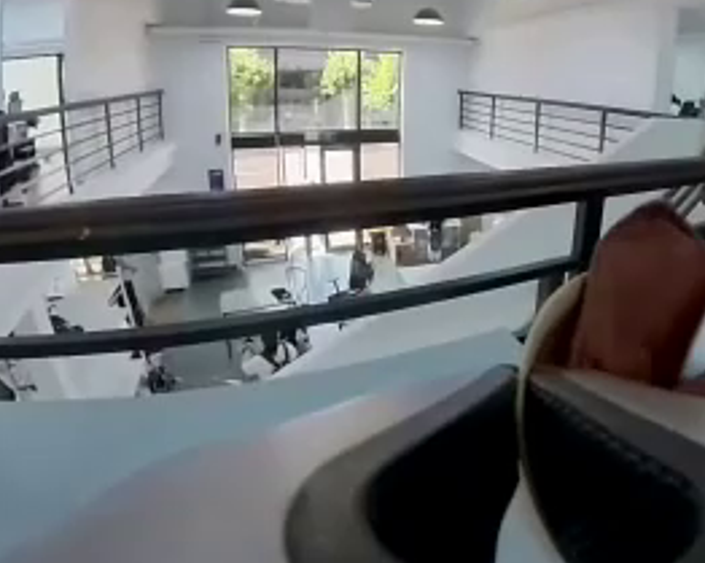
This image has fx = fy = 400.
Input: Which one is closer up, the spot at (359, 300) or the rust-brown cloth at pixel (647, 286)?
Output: rust-brown cloth at pixel (647, 286)
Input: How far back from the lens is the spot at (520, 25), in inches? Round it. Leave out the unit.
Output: 201
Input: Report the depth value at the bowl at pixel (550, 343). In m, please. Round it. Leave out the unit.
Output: 0.12
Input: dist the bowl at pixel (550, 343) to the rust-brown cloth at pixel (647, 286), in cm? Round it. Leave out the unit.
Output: 4
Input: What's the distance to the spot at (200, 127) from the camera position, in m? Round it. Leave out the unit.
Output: 7.07
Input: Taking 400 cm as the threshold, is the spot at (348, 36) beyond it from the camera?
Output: Yes.
